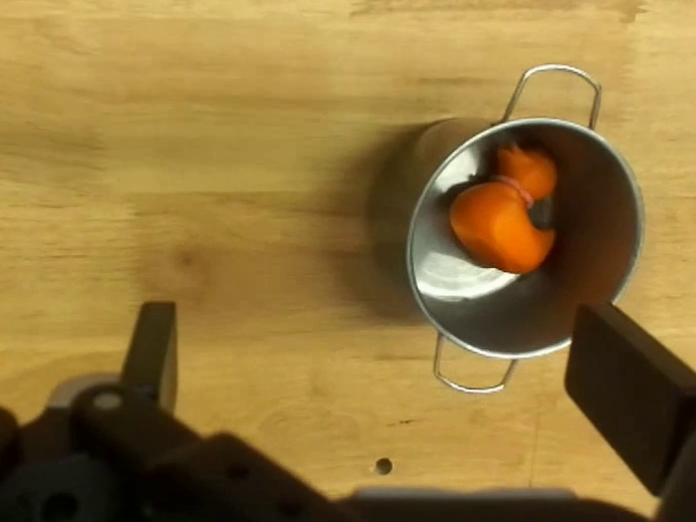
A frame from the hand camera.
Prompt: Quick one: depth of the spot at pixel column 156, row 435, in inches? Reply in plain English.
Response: Seen from the camera, the spot at pixel column 156, row 435 lies at a depth of 4.1 in.

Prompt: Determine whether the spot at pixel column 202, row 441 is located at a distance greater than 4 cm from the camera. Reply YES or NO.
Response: YES.

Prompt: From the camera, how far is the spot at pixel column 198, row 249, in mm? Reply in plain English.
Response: The spot at pixel column 198, row 249 has a depth from the camera of 346 mm.

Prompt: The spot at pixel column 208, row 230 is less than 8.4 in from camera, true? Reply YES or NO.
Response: NO.

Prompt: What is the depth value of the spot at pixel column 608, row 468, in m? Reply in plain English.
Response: Relative to the camera, the spot at pixel column 608, row 468 sits at a depth of 0.424 m.

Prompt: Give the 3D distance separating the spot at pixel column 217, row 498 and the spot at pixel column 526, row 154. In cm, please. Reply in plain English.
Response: A straight line from the spot at pixel column 217, row 498 to the spot at pixel column 526, row 154 would be 28.3 cm long.

